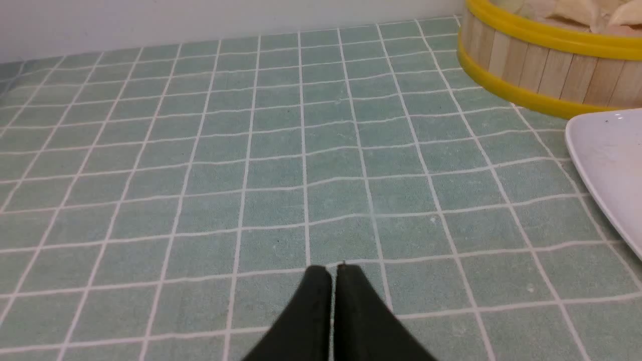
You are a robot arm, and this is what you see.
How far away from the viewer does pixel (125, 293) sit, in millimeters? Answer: It's 282 mm away.
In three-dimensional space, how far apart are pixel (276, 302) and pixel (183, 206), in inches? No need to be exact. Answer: I get 5 in.
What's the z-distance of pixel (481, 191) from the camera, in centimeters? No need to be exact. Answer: Depth: 33 cm.
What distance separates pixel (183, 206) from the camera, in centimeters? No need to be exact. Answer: Estimated at 34 cm.
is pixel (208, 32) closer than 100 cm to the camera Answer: yep
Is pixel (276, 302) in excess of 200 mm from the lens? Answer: yep
